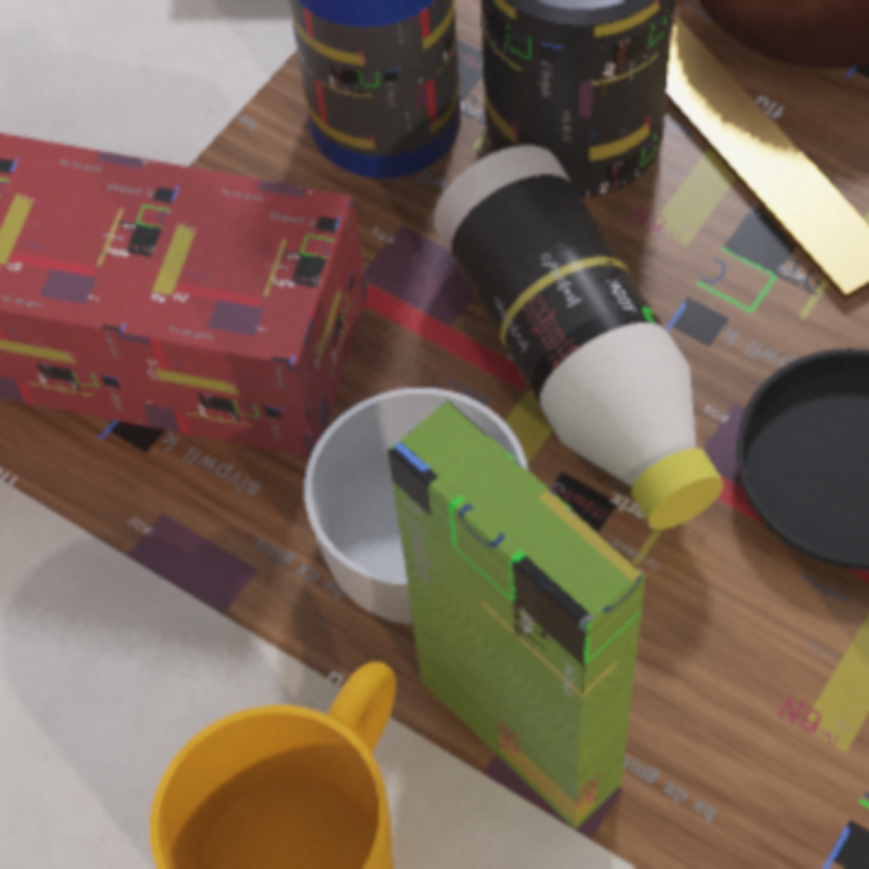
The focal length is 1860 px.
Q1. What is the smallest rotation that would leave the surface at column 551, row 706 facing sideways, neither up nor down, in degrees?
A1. 0

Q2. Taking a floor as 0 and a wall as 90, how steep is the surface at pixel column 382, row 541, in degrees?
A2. 0

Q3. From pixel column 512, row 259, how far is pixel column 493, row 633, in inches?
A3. 7

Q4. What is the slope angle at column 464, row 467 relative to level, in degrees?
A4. 0

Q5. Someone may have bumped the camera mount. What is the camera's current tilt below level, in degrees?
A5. 60

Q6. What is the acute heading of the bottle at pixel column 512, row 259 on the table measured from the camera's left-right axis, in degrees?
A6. 65

